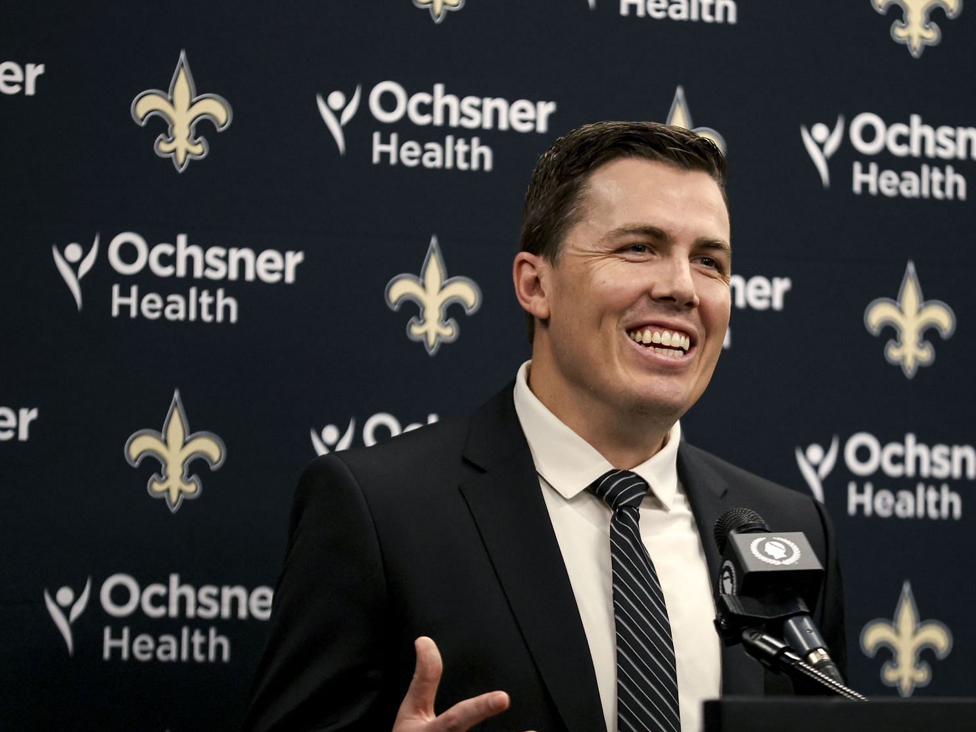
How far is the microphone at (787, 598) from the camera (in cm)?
220.9
